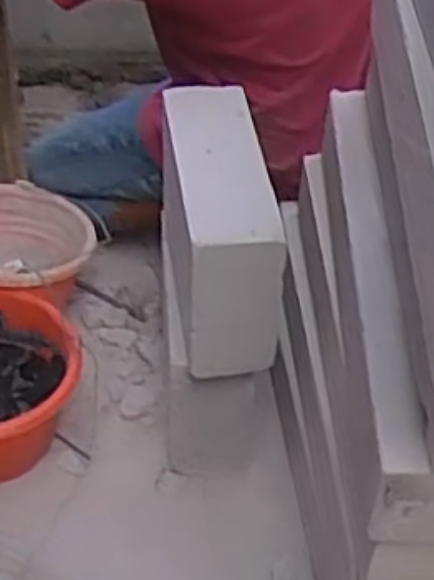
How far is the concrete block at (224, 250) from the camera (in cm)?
113.5
